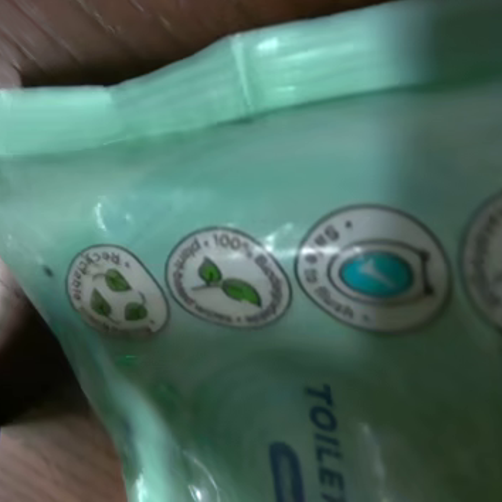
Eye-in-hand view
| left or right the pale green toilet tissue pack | right |
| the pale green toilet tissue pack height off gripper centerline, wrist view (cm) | 5 up |
